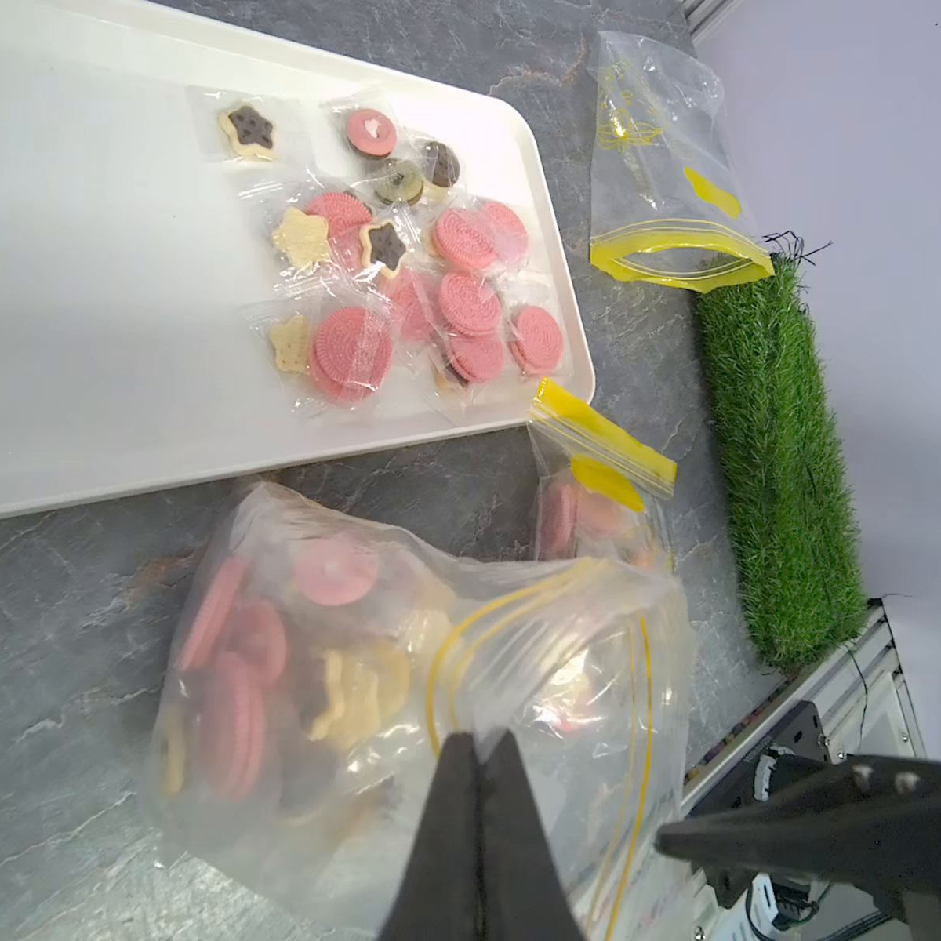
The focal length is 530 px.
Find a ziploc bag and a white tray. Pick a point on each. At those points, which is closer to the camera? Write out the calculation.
Ziploc bag: at (672, 230), depth ≈ 42.6 cm
White tray: at (8, 263), depth ≈ 22.6 cm
Compare the depths: 22.6 < 42.6
Closer: white tray
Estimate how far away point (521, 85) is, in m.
0.441
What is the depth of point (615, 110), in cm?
45.7
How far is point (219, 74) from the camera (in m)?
0.290
